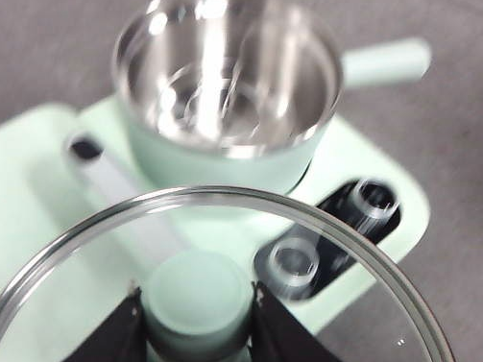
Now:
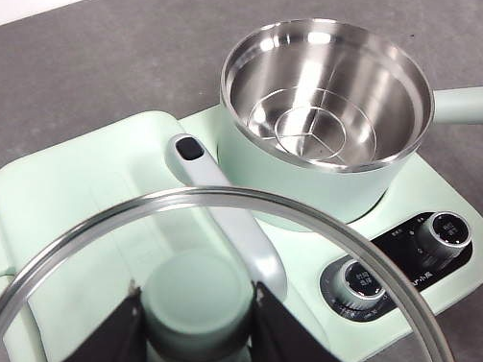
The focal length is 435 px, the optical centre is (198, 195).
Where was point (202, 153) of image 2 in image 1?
[100, 151]
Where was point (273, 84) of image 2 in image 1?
[177, 61]
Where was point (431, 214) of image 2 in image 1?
[359, 179]
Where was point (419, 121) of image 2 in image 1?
[333, 85]
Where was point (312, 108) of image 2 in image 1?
[225, 80]
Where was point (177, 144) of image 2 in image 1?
[72, 143]
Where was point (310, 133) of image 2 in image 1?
[228, 108]
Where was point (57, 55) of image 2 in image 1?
out of view
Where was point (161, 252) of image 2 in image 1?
[72, 268]
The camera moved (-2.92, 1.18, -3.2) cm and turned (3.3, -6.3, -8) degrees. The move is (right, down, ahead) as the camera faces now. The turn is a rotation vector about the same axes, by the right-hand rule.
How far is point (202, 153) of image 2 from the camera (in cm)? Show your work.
Match in image 1: (100, 151)
Lens distortion: small
Corrected for the turn = (100, 151) rotated by (-3.3, 6.3, 8) degrees = (155, 167)
Shift in x = 155 − 202 = -47 px
Pixels from centre = 155 − 198 = -43 px
Depth = (focal length × move right − pixels from centre × move ahead) / shift = (435 × (-2.92) − (-43) × (-3.2)) / (-47) = (-1270.2 − 137.6) / (-47) = -1407.8 / (-47) = 30.0 cm
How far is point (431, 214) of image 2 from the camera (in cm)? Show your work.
Match in image 1: (359, 179)
Lens distortion: small
Corrected for the turn = (359, 179) rotated by (-3.3, 6.3, 8) degrees = (415, 231)
Shift in y = 231 − 214 = 17 px
Pixels from centre = 231 − 195 = 36 px
Depth = (focal length × move down − pixels from centre × move ahead) / shift = (435 × 1.18 − 36 × (-3.2)) / 17 = (513.3 − (-115.2)) / 17 = 628.5 / 17 = 37.0 cm
